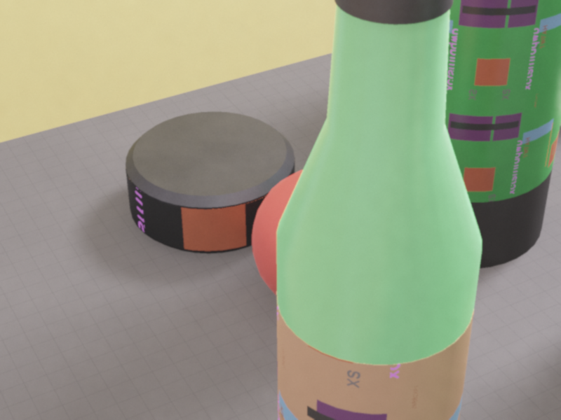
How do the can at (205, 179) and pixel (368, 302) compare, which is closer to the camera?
pixel (368, 302)
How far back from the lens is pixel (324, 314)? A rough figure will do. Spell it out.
thirty centimetres
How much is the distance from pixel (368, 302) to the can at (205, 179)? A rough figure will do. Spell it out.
twenty-four centimetres
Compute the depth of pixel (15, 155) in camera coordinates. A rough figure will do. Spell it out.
sixty centimetres
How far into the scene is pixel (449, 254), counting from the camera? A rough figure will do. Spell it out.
thirty centimetres
